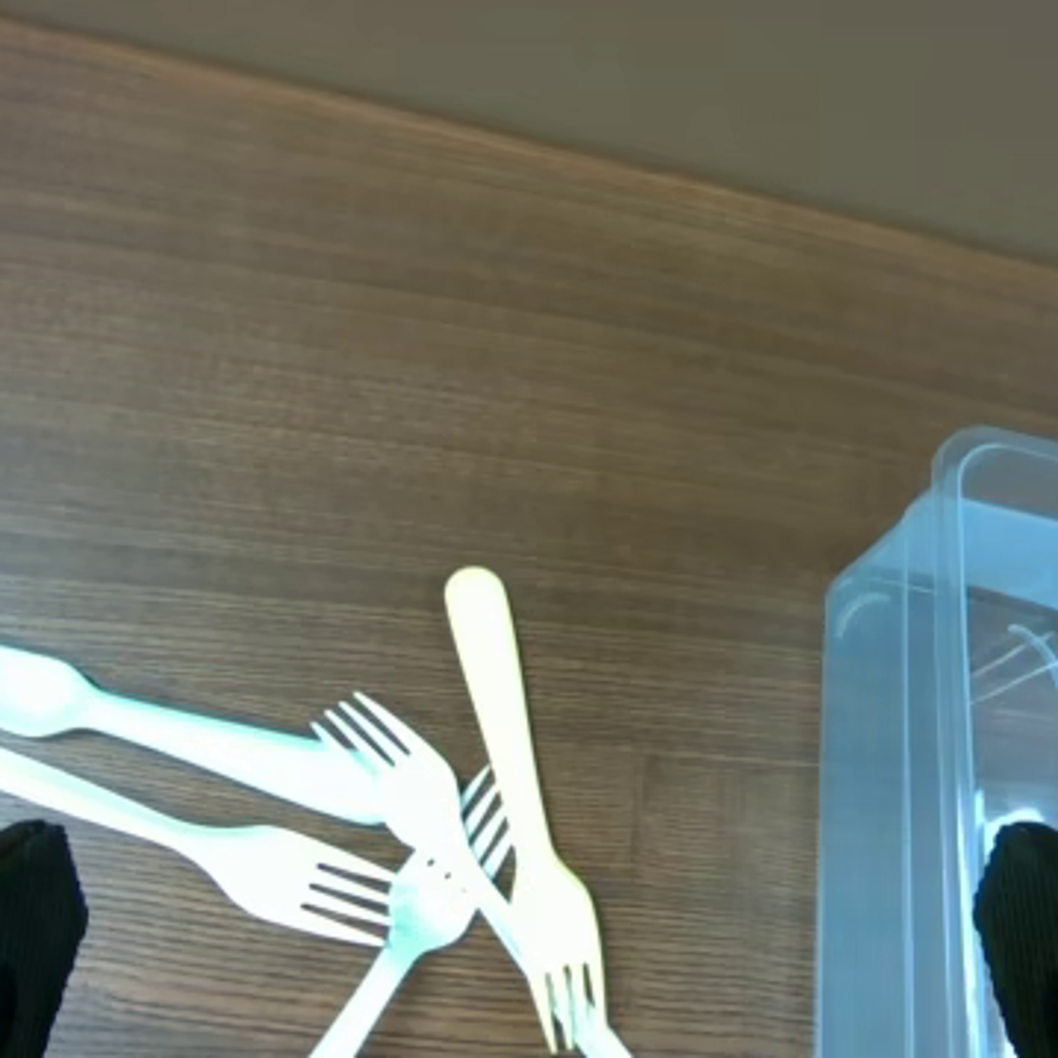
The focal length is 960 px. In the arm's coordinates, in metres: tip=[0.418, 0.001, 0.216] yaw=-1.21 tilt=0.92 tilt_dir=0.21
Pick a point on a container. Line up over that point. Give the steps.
Container: pixel (1050, 611)
Spot straight below the gripper: (390, 949)
Gap right in the picture ≈ 0.256 m
Gap up in the picture ≈ 0.130 m
Picture right, in the arm's axes = (cos(yaw), sin(yaw)) = (cos(-1.21), sin(-1.21)) = (0.353, -0.936)
Picture up, in the arm's axes = (-sin(yaw), cos(yaw)) = (0.936, 0.353)
Move = gap right × picture right + gap up × picture up = 0.256 × (0.353, -0.936) + 0.130 × (0.936, 0.353) = (0.212, -0.194) m
Goal = tip + move = (0.418, 0.001) + (0.212, -0.194) = (0.630, -0.193) m
Length of the move = √(0.212² + (-0.194)²) = 0.287 m
Lined up to begin with (within 0.02 m)? 0.287 ≥ 0.02, so no
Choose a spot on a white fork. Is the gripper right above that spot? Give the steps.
White fork: pixel (434, 909)
Spot straight below the gripper: (390, 949)
Gap right in the picture ≈ 0.013 m
Gap up in the picture ≈ 0.011 m
Picture right, in the arm's axes = (cos(yaw), sin(yaw)) = (cos(-1.21), sin(-1.21)) = (0.353, -0.936)
Picture up, in the arm's axes = (-sin(yaw), cos(yaw)) = (0.936, 0.353)
Move = gap right × picture right + gap up × picture up = 0.013 × (0.353, -0.936) + 0.011 × (0.936, 0.353) = (0.015, -0.008) m
Goal = tip + move = (0.418, 0.001) + (0.015, -0.008) = (0.433, -0.007) m
Length of the move = √(0.015² + (-0.008)²) = 0.017 m
Lined up (within 0.02 m)? 0.017 < 0.02, so yes
